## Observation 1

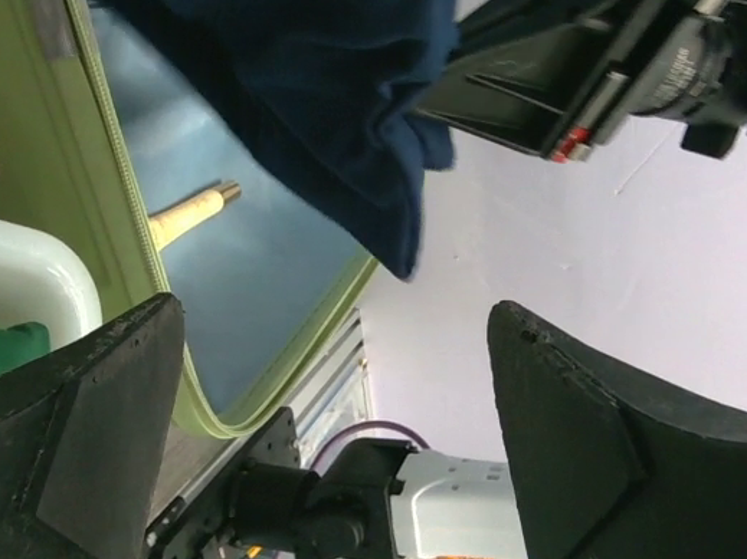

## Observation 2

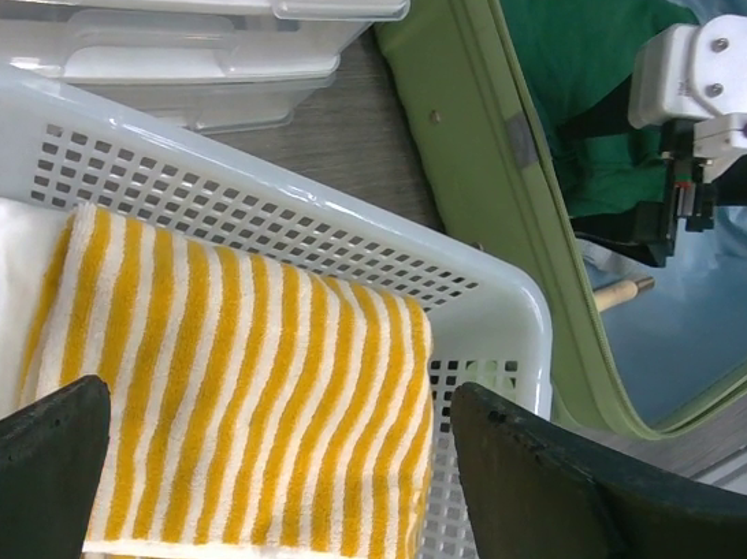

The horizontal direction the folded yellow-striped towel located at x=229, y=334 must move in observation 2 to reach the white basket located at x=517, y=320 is right.
